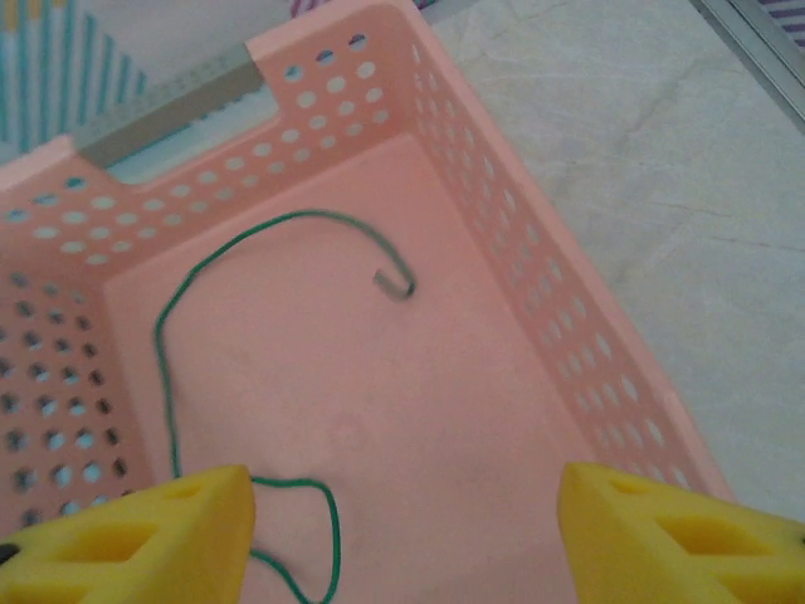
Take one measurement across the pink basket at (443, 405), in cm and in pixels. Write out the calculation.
True size ≈ 21.0 cm
Edge pixels: (37, 520), (568, 232)
Size in pixels = √((568 − 37)² + (520 − 232)²) = 604 px
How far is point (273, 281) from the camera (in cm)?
25.4
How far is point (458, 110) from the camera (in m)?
0.180
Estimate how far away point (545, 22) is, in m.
0.274
